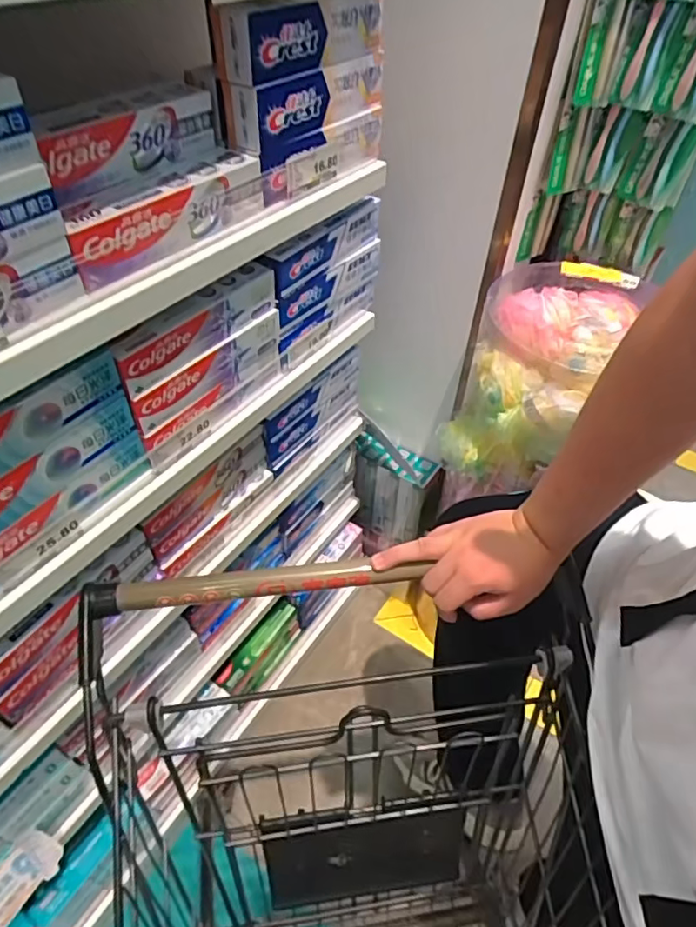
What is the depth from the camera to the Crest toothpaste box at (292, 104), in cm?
60.9
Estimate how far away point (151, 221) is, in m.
0.490
